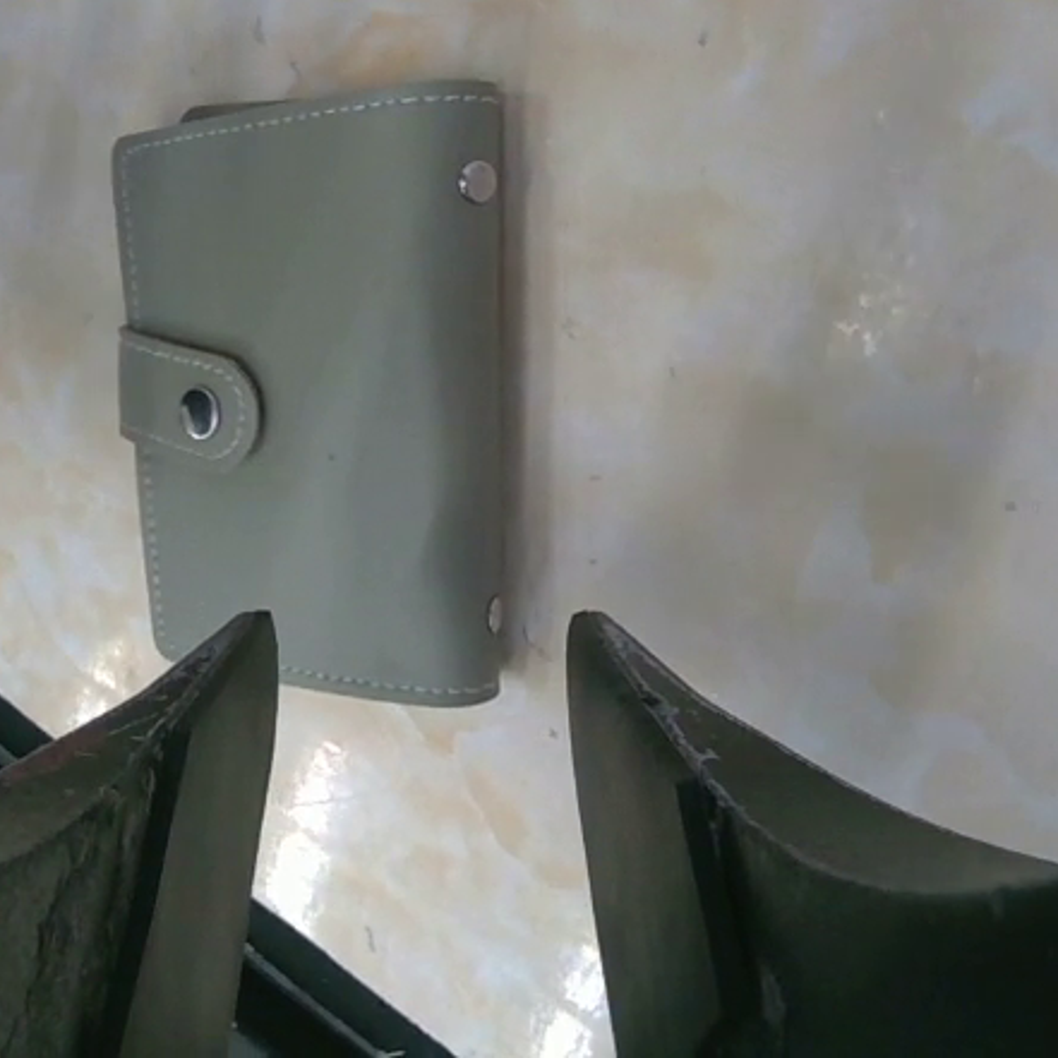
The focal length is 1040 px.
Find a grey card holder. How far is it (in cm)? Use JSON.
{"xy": [310, 409], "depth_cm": 18.2}
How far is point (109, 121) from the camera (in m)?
0.221
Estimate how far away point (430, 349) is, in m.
0.172
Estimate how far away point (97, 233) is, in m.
0.228
